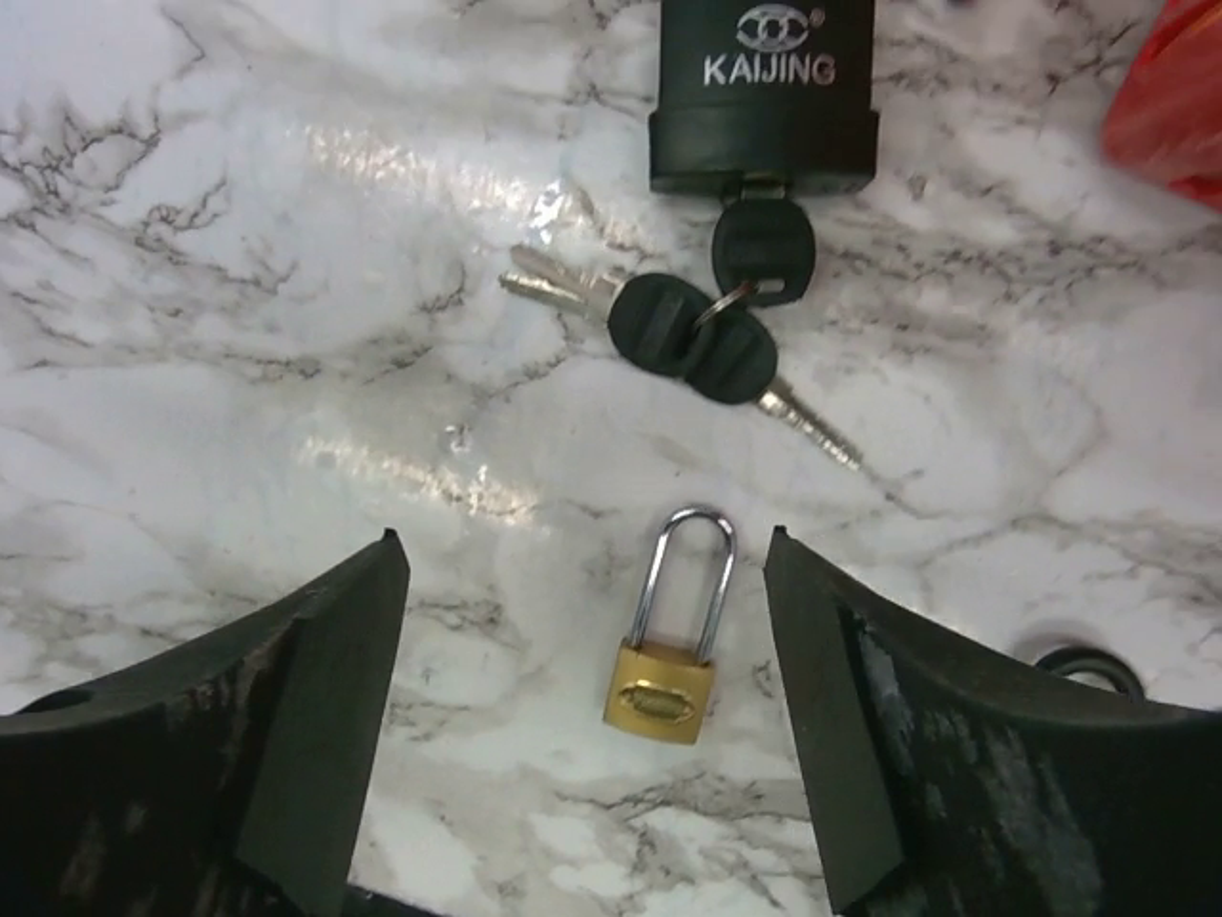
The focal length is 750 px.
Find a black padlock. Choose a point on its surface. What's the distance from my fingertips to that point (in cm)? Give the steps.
Where the fingertips would meet: at (585, 561), depth ≈ 14.9 cm
Black padlock: at (760, 81), depth ≈ 17.9 cm
Forward = object depth − fingertip depth = 17.9 − 14.9 = 3.0 cm
Right of the fingertips ≈ 4.1 cm
Down from the fingertips ≈ -11.1 cm
Straight-line distance = √(forward² + right² + down²) = √(3.0² + 4.1² + (-11.1)²) = 12.2 cm
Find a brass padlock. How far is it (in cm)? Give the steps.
Pixel: (659, 692)
Opposite edges: (648, 735), (705, 507)
Span in the image = √((705 − 648)² + (735 − 507)²) = 235 px
True span ≈ 7.1 cm
Distance = focal length × true span ÷ span in the image = 750 × 7.1 ÷ 235 = 22.7 cm
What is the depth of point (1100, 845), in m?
0.053
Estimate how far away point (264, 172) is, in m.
0.220
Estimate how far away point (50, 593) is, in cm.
25.2
